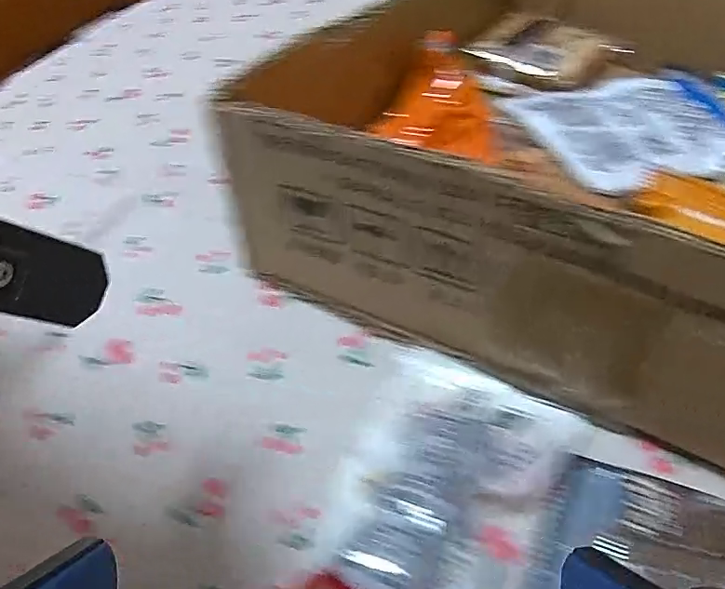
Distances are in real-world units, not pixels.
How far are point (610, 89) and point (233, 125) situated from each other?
17.5 centimetres

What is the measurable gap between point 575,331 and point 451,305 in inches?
1.58

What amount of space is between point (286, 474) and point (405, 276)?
71 mm

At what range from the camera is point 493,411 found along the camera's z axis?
0.702 feet

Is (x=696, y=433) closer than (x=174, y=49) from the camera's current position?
Yes

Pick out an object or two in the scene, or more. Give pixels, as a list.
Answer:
- dark clear packet [682,532]

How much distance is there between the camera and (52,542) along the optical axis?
0.187 meters

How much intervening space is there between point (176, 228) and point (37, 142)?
0.455 feet

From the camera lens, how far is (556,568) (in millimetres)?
168

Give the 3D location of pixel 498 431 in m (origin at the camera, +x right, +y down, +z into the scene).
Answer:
(0.042, 0.042, 0.209)

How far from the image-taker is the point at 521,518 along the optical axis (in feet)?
0.618

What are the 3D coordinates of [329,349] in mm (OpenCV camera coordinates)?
(-11, 19, 237)

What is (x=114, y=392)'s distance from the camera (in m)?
0.228

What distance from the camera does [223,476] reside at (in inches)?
7.99

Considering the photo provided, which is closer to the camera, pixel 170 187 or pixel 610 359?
pixel 610 359

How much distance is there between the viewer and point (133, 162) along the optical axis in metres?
0.331

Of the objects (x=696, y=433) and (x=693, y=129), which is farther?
(x=693, y=129)

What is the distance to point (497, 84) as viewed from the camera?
12.53 inches
